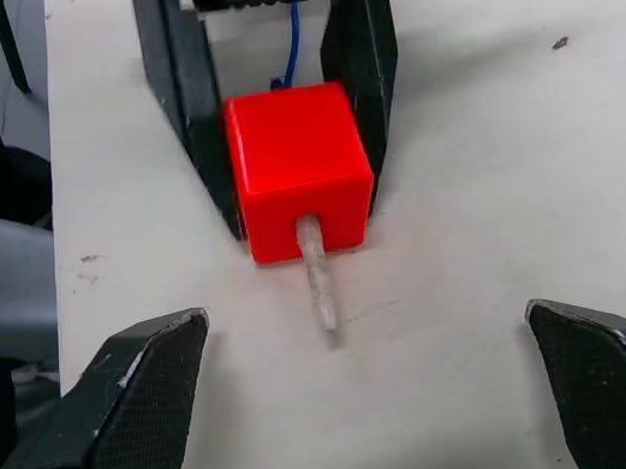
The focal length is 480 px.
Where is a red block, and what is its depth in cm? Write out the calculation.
Location: (300, 162)
Edge pixels: (236, 184), (367, 158)
Apparent span = √((367 − 236)² + (184 − 158)²) = 134 px
Real span ≈ 2.8 cm
Distance from the camera = focal length × real span / apparent span = 480 × 2.8 / 134 = 10.0 cm
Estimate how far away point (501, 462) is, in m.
0.094
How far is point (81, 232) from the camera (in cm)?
12.6
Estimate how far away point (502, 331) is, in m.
0.107
